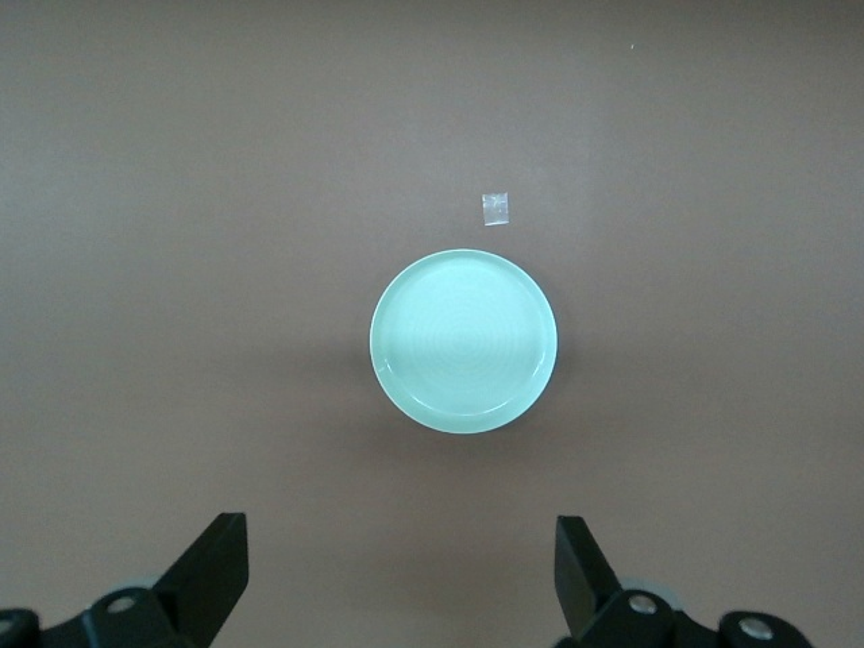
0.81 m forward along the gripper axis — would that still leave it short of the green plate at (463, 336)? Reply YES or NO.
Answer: NO
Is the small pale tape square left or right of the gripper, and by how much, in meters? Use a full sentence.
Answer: The arm's lateral step to align the jaws with the small pale tape square is 0.068 m right.
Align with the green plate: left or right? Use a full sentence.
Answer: Measured against the claw, the green plate lies right.
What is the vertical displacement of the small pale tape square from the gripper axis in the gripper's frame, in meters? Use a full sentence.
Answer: In the tool frame, the up-or-down offset from the tool line to the small pale tape square is 0.146 m up.
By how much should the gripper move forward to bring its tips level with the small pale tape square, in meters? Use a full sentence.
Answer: For the fingertips to be even with the small pale tape square, the arm must advance 0.361 m.
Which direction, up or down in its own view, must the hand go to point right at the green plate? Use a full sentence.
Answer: To aim directly at the green plate, the end effector must shift, in its own camera frame, up.
